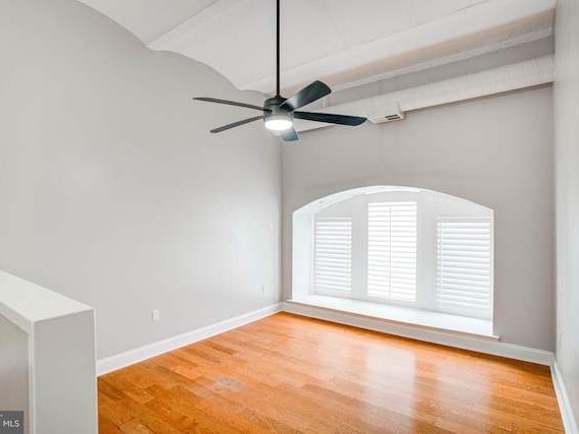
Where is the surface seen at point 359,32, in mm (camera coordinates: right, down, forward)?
(714, -1892, 3468)

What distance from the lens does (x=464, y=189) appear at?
3984mm

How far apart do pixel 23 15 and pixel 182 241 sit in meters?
2.51

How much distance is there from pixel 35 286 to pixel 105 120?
90.9 inches

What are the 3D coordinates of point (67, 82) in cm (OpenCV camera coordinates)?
(-201, -122, 299)

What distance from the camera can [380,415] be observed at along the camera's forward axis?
2.59 metres

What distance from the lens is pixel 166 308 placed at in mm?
3792

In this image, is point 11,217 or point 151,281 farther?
point 151,281

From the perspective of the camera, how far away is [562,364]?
2.88 metres

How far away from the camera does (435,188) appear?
4.17m

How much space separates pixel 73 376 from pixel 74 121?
2.77 metres

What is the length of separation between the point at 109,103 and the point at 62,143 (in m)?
0.63

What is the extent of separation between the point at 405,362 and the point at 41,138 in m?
4.05

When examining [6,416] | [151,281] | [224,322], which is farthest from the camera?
[224,322]

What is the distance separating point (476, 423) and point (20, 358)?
9.40 ft

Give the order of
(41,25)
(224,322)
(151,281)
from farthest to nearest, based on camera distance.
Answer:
(224,322) > (151,281) > (41,25)

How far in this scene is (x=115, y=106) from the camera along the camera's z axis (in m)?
3.34

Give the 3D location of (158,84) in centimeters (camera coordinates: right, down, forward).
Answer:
(-147, -148, 372)

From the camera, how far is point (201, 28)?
3391 millimetres

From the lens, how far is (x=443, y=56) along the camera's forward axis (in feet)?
13.2

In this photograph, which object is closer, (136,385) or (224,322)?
(136,385)

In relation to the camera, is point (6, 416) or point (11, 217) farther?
point (11, 217)

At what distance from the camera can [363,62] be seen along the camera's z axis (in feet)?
13.7
